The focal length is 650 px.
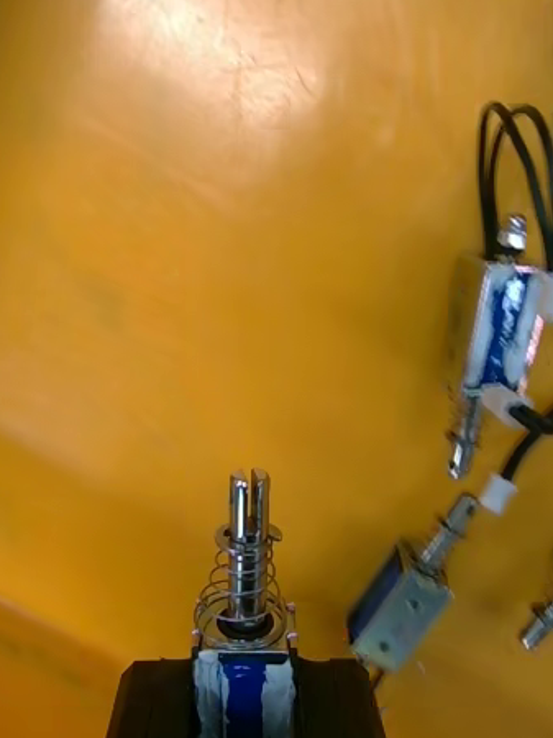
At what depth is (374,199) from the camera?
146 mm

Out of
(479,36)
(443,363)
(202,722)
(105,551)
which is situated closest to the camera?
(202,722)

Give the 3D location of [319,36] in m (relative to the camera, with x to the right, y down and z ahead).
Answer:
(0.009, -0.070, 0.137)

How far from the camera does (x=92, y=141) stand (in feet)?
0.48

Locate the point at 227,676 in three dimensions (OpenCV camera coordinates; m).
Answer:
(-0.007, 0.045, 0.093)

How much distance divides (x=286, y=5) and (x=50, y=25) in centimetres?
5.2

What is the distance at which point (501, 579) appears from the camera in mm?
174

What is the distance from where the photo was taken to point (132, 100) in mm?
142

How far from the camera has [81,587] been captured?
0.603 ft

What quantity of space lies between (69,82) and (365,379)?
9.7cm

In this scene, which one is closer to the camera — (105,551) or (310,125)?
(310,125)

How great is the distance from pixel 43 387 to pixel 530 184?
0.415 ft

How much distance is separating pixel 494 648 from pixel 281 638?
4.33 inches

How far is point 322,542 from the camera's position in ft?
0.57

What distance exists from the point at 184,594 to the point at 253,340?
0.256 ft

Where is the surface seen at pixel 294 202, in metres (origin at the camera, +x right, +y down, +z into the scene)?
(0.004, -0.038, 0.147)

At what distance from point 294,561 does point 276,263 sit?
0.08 metres

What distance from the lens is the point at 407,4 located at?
134mm

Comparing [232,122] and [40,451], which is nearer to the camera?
[232,122]

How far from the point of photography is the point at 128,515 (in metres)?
0.17

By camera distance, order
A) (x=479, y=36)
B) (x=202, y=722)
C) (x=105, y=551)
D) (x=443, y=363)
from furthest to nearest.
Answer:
1. (x=105, y=551)
2. (x=443, y=363)
3. (x=479, y=36)
4. (x=202, y=722)

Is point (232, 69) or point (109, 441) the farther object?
point (109, 441)

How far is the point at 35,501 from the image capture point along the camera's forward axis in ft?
0.58
